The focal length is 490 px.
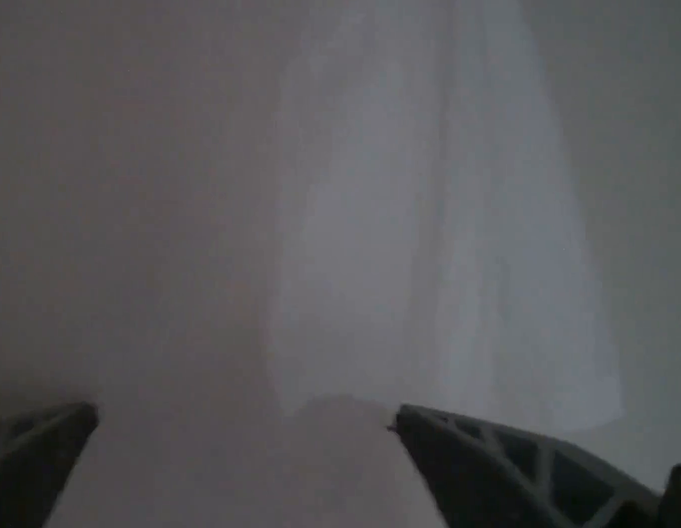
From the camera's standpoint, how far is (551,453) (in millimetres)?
85

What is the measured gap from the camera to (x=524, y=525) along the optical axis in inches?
2.96

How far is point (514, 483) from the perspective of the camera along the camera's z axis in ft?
0.257

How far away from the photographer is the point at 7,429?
8.0 cm
